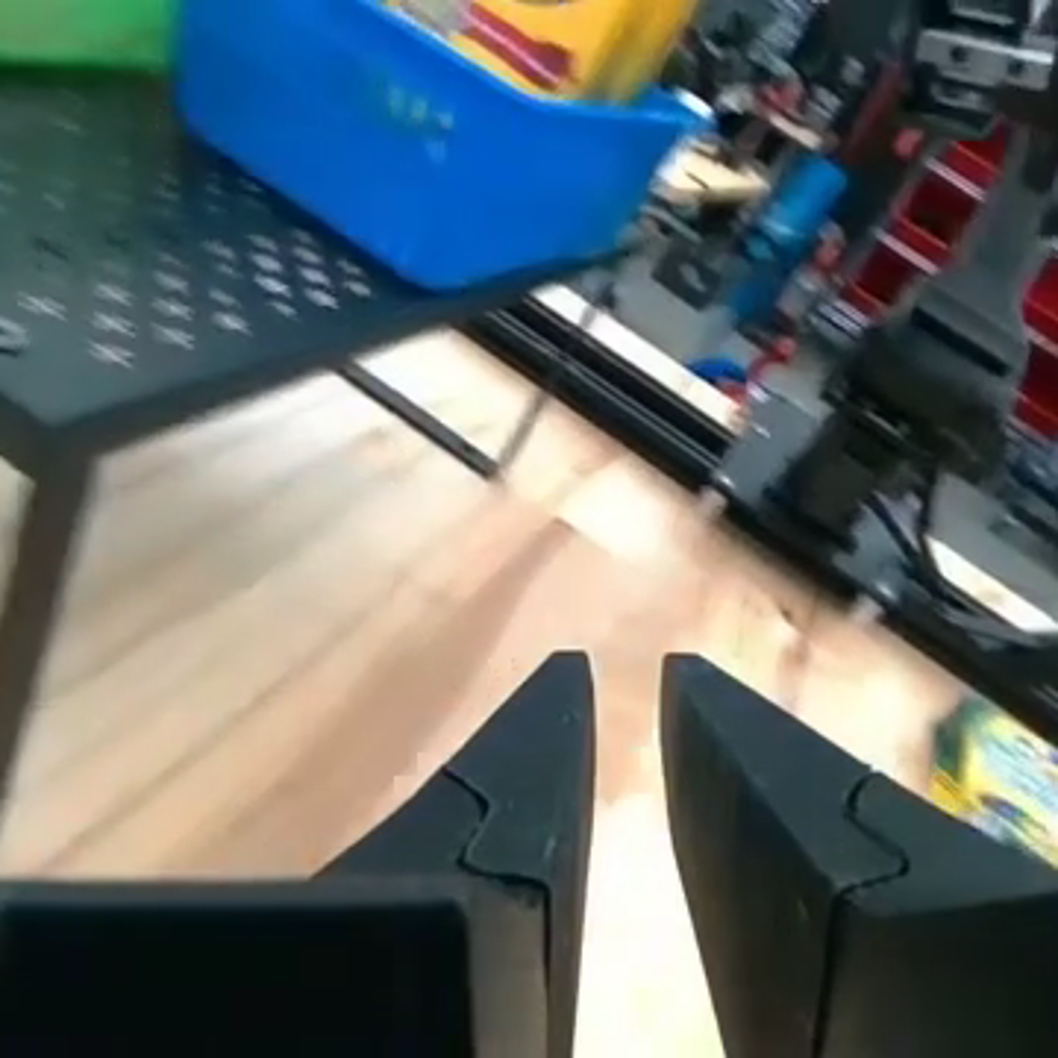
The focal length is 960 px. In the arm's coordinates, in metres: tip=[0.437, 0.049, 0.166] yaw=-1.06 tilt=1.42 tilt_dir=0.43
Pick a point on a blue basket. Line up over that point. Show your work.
Blue basket: at (480, 180)
Spot straight below the gripper: below the picture
Error right in the picture: about -0.037 m
Error up in the picture: about 0.153 m
Picture right, in the arm's axes = (cos(yaw), sin(yaw)) = (cos(-1.06), sin(-1.06)) = (0.489, -0.872)
Picture up, in the arm's axes = (-sin(yaw), cos(yaw)) = (0.872, 0.489)
Move = error right * picture right + error up * picture up = -0.037 * (0.489, -0.872) + 0.153 * (0.872, 0.489) = (0.115, 0.107) m
New position = tip + move = (0.437, 0.049) + (0.115, 0.107) = (0.552, 0.156) m
Length of the move = sqrt(0.115^2 + 0.107^2) = 0.157 m
Already lined up (within 0.02 m)? 0.157 >= 0.02, so no
